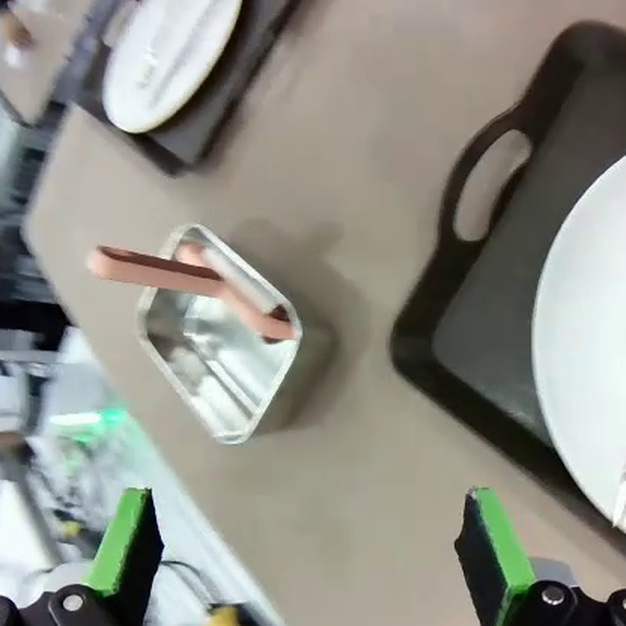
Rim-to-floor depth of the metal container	2.2 inches
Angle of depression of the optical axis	52°
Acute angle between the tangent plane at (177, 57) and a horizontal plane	4°
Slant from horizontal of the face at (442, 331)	1°
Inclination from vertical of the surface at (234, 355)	90°
